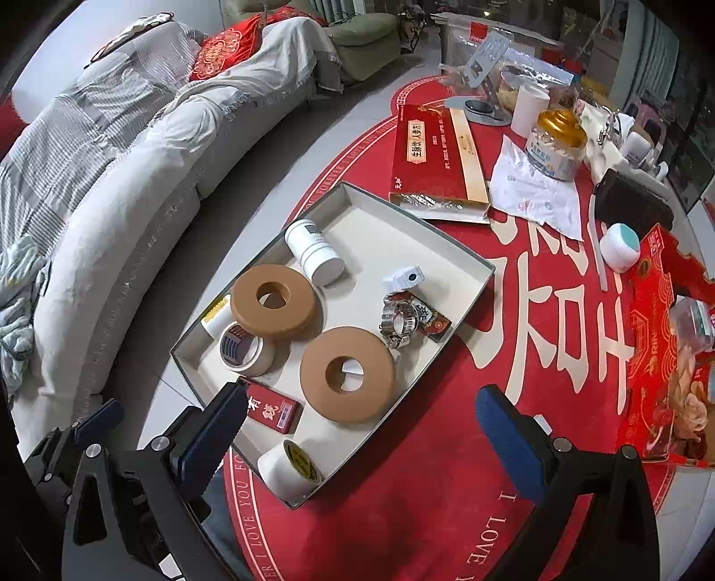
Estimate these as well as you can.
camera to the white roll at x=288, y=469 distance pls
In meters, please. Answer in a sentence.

The camera is 0.177 m from the white roll at x=288, y=469.

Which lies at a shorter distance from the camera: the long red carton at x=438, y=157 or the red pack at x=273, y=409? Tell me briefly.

The red pack.

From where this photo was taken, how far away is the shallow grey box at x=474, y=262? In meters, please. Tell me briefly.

Roughly 0.261 m.

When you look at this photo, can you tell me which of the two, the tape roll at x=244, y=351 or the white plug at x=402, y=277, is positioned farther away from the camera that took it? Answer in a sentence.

That's the tape roll.

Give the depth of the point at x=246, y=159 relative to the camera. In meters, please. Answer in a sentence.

It's about 1.114 m away.

